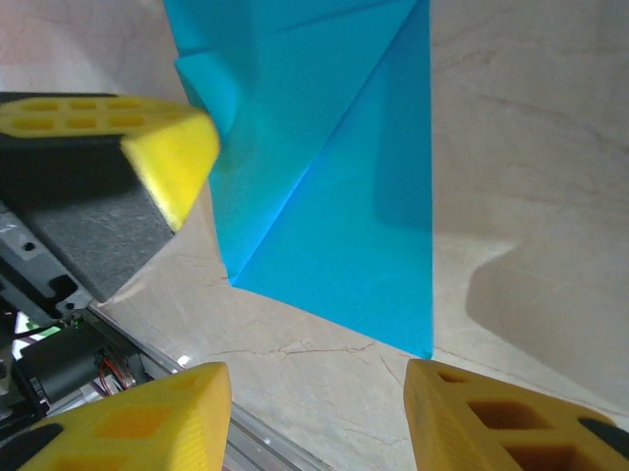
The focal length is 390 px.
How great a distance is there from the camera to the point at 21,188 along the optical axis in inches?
3.80

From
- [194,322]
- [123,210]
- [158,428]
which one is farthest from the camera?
[194,322]

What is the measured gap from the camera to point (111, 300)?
337 mm

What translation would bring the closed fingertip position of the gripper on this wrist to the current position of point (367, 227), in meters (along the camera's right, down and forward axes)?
(0.015, -0.038, 0.020)

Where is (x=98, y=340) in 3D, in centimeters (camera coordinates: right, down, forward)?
(-21.2, 10.4, 38.4)

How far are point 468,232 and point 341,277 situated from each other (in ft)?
0.15

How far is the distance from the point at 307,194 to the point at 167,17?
0.08 metres

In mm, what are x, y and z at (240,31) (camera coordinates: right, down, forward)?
(-21, -62, 116)

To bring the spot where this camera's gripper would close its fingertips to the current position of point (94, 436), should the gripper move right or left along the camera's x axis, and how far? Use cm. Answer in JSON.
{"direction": "left", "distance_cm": 3.6}

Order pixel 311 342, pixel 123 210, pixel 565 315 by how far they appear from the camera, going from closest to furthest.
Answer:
pixel 565 315, pixel 123 210, pixel 311 342

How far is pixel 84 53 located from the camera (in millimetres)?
192

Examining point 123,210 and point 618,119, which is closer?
point 618,119

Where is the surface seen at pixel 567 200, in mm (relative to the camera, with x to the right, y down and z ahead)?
(51, -7, 76)

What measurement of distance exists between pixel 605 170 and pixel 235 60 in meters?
0.10

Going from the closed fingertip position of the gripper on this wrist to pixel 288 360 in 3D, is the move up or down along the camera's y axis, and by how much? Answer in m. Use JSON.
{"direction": "down", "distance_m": 0.020}

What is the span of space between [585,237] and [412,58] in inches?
2.06

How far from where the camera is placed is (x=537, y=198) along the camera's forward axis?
79mm

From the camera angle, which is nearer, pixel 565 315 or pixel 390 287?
pixel 565 315

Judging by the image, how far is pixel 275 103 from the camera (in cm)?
11.8

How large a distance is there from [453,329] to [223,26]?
11.4 cm

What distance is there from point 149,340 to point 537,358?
286mm

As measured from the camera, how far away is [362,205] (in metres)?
0.11

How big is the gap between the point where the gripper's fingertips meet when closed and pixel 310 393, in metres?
0.08

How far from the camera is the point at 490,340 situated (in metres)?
0.10

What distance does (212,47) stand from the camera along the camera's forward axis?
0.415 feet

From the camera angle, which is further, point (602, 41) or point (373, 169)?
point (373, 169)

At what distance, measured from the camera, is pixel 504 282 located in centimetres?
9.1
